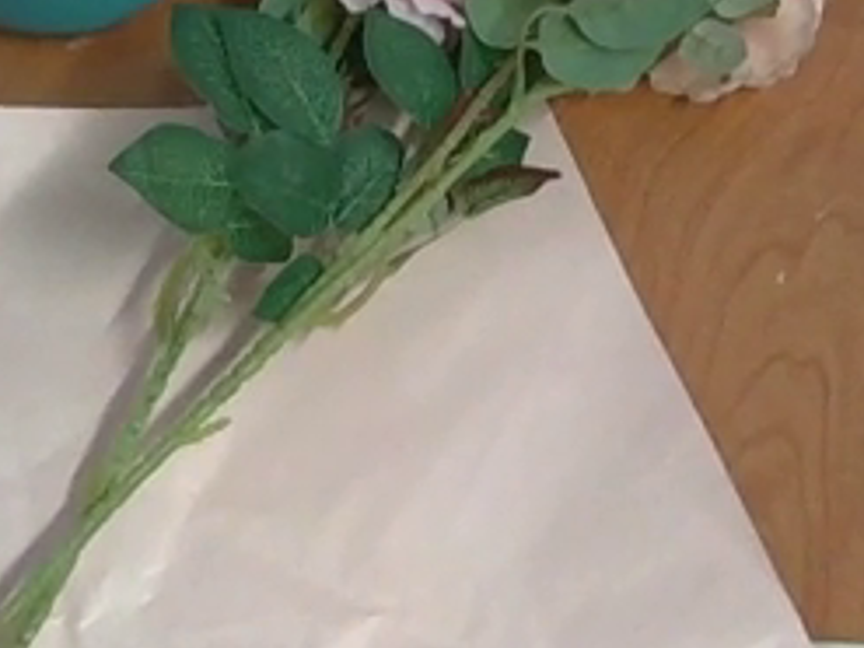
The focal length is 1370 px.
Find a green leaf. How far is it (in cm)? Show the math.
Location: (180, 169)
Edge pixels: (144, 134), (231, 211)
Apparent size = sqrt((231 - 144)**2 + (211 - 134)**2) = 116 px
Real size ~ 3.3 cm
Depth = focal length * real size / apparent size = 1370 * 3.3 / 116 = 39.0 cm
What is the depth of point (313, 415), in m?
0.399
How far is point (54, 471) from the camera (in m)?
0.378
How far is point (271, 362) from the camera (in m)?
0.407
